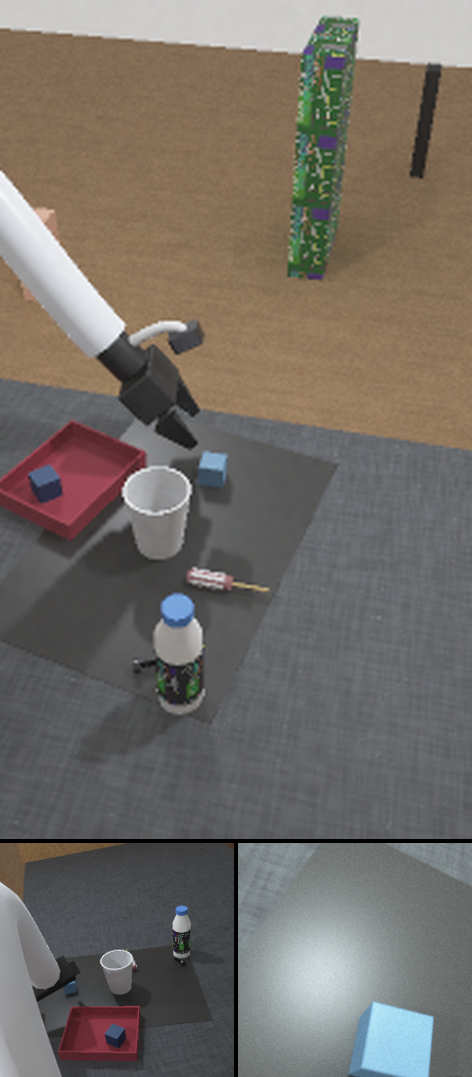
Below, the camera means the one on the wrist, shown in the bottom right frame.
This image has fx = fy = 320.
Q: Of the spot at pixel <336, 961> and the block @ <393, 1046>, which sits deeper in the scene? Use a full sentence.
A: Of the spot at pixel <336, 961> and the block @ <393, 1046>, the one sitting further away is the spot at pixel <336, 961>.
Q: How far apart, point to point, are the spot at pixel <355, 871> and the block @ <393, 1046>? Round it. Reply in plain English.
A: Straight-line distance, the spot at pixel <355, 871> to the block @ <393, 1046>: 13 cm.
Q: depth of the spot at pixel <421, 946>
Round it. Use a full sentence.
A: The depth of the spot at pixel <421, 946> is 22 cm.
Q: From the camera's point of view, which is nearer: the spot at pixel <355, 871> or the spot at pixel <319, 1054>? Use a full sentence.
A: In this photo, of the spot at pixel <355, 871> and the spot at pixel <319, 1054>, the one closer to the camera is the spot at pixel <319, 1054>.
Q: how far away is the spot at pixel <348, 1046> from the camera in this shot
Round it. Use a full sentence.
A: The spot at pixel <348, 1046> lies at roughly 18 cm from the camera.
Q: What distance is the spot at pixel <244, 918> from the camera at? Round it. Use a full sentence.
A: The distance from the camera to the spot at pixel <244, 918> is 20 cm.
Q: Depth of the spot at pixel <284, 999> from the viewer? Round it. Use a full sentence.
A: The image puts the spot at pixel <284, 999> at a depth of 18 cm.
